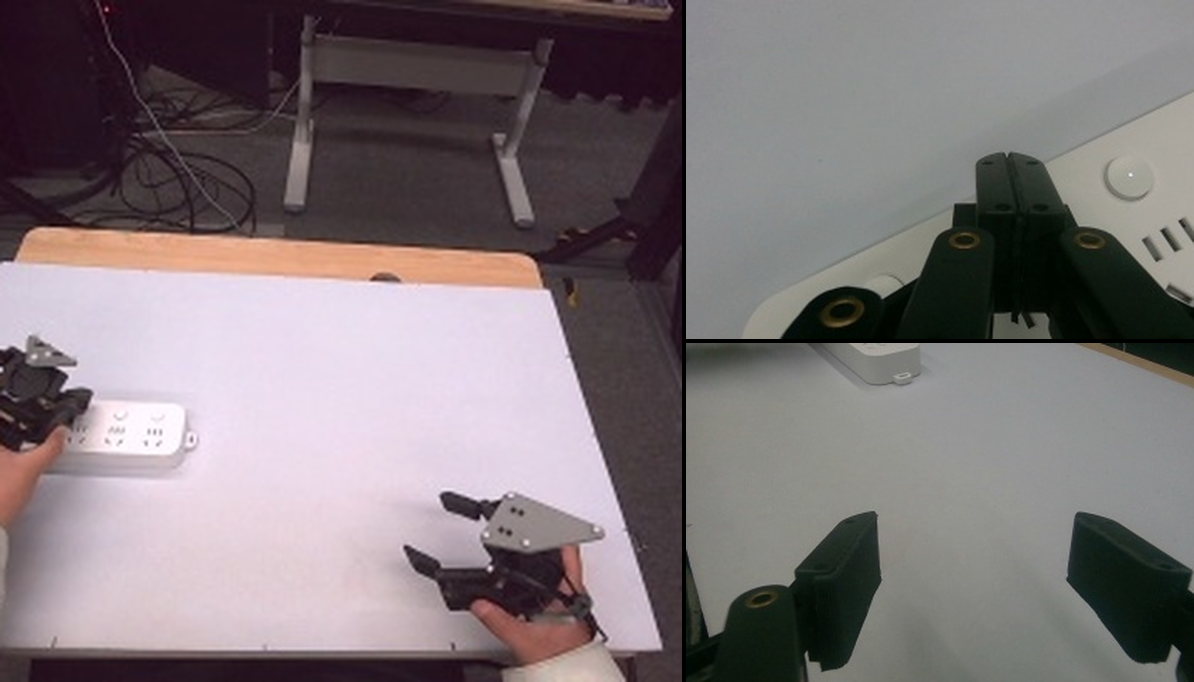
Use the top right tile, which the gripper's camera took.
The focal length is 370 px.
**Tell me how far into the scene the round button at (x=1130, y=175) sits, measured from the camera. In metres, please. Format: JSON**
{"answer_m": 0.11}

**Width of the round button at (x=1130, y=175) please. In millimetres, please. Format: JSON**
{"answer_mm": 15}

